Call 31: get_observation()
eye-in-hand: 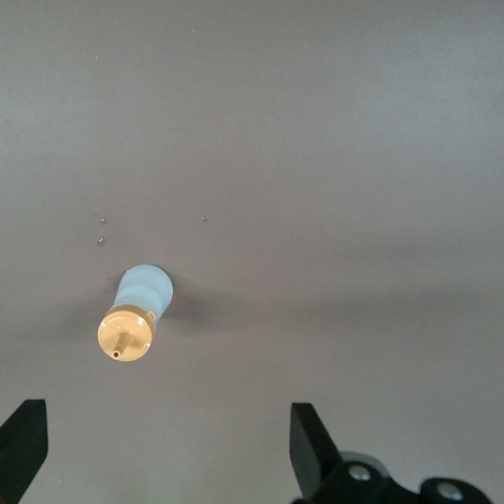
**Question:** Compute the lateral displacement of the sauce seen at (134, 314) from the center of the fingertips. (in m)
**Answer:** Left: 0.048 m.

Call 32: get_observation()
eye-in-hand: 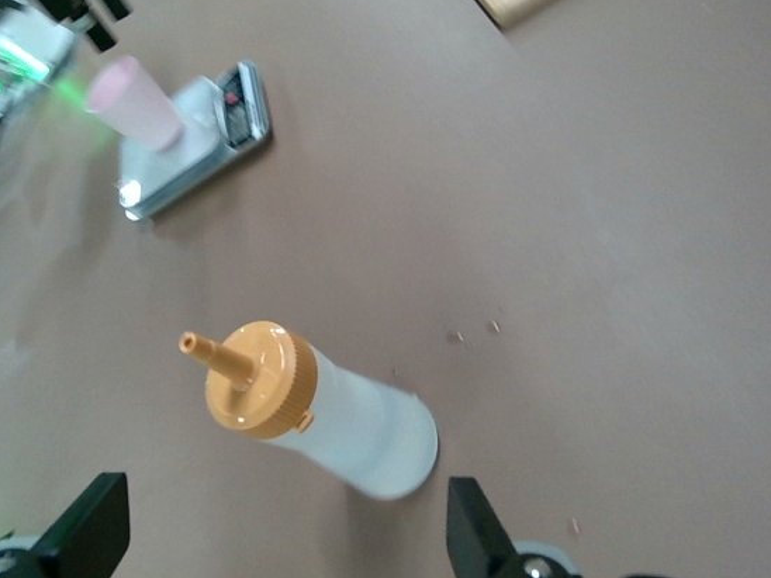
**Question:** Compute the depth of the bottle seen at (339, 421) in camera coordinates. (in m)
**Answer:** 0.269 m.

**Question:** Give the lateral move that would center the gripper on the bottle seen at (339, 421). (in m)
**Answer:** Right: 0.017 m.

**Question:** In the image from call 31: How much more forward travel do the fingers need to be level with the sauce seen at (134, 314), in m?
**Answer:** 0.231 m.

